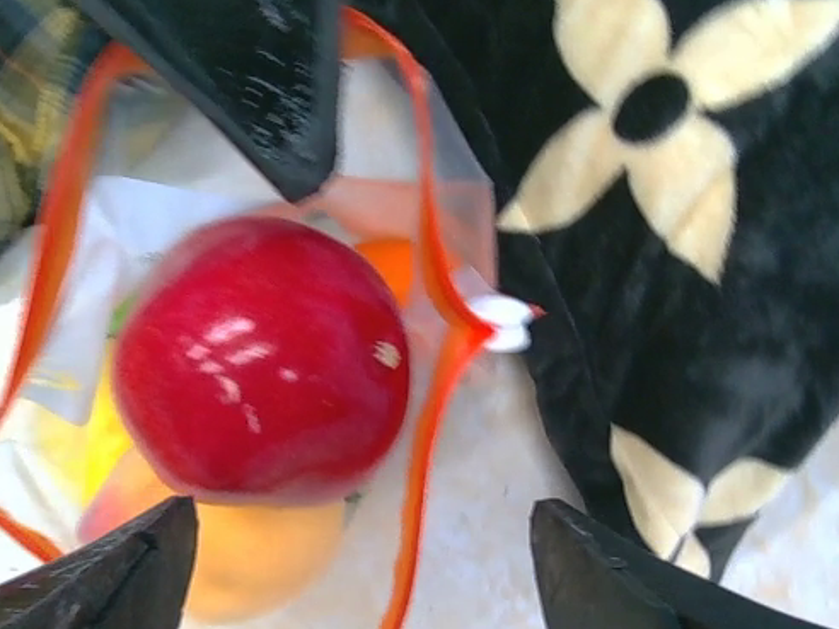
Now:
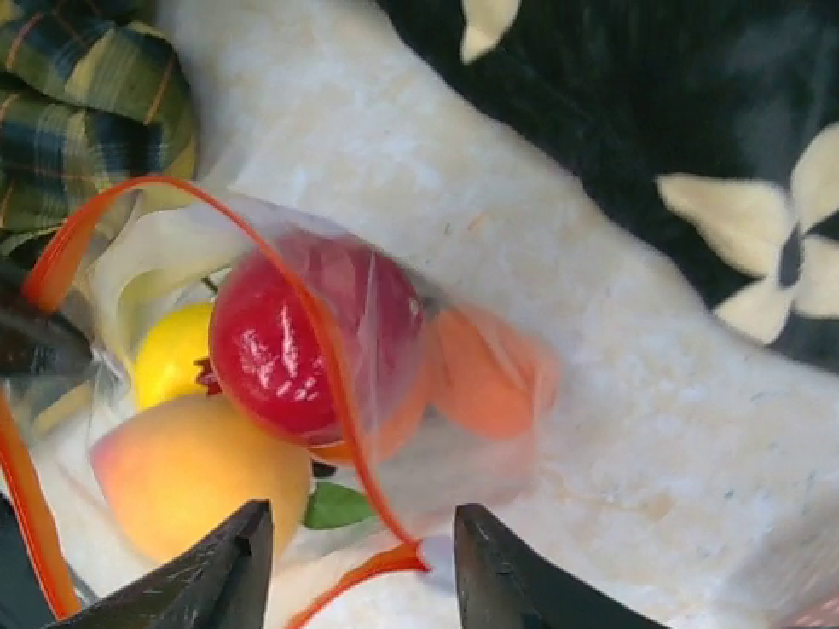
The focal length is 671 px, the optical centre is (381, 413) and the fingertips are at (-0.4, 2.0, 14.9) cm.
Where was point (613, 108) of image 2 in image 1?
[614, 350]
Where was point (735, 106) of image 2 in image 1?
[716, 412]
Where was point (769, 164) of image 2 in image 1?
[708, 467]
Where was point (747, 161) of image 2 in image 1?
[699, 457]
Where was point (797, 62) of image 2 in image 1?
[766, 403]
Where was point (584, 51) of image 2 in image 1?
[618, 292]
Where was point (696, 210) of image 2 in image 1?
[632, 472]
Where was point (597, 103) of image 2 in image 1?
[595, 337]
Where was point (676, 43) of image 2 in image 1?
[698, 336]
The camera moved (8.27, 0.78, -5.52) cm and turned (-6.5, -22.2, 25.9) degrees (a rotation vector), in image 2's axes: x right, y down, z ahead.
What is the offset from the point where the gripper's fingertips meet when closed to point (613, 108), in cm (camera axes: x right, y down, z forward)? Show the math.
Same point in image 1: (614, 350)
Lens distortion: small
Without the rotation = (614, 350) rotated by (6.5, 22.2, -25.9) degrees = (882, 57)
Disparity in x = 882 - 613 = 269 px
Pixels from centre = 882 - 381 = 501 px
Depth = (focal length * move right - pixels from centre * move ahead) / disparity = (671 * 8.27 - 501 * (-5.52)) / 269 = (5549.17 - (-2765.52)) / 269 = 8314.69 / 269 = 30.9 cm
Right of the camera ~ 10.8 cm
Down from the camera ~ -14.2 cm
Offset = (right, down, depth) - fingertips = (10.8, -14.2, 30.9) - (-0.4, 2.0, 14.9) = (11.2, -16.2, 16.0) cm
Between the fingers? no
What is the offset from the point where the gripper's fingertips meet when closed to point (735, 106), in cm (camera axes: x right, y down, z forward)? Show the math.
Same point in image 1: (716, 412)
Lens distortion: small
Without the rotation = (716, 412) rotated by (6.5, 22.2, -25.9) degrees = (1075, 49)
Disparity in x = 1075 - 735 = 340 px
Pixels from centre = 1075 - 381 = 694 px
Depth = (focal length * move right - pixels from centre * move ahead) / disparity = (671 * 8.27 - 694 * (-5.52)) / 340 = (5549.17 - (-3830.88)) / 340 = 9380.05 / 340 = 27.6 cm
Right of the camera ~ 14.8 cm
Down from the camera ~ -12.8 cm
Offset = (right, down, depth) - fingertips = (14.8, -12.8, 27.6) - (-0.4, 2.0, 14.9) = (15.2, -14.8, 12.7) cm
Between the fingers? no
